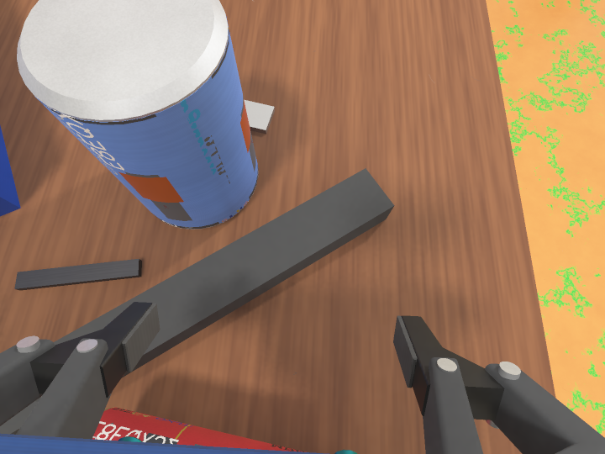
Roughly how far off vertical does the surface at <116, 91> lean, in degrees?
90°
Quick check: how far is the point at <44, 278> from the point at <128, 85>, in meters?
0.143 m
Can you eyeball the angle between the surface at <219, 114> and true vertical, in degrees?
0°
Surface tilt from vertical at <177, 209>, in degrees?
0°
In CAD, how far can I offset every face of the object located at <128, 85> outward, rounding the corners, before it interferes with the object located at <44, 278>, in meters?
0.025 m
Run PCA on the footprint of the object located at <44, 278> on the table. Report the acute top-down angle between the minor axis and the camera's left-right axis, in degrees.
82°
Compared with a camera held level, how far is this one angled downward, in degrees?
69°
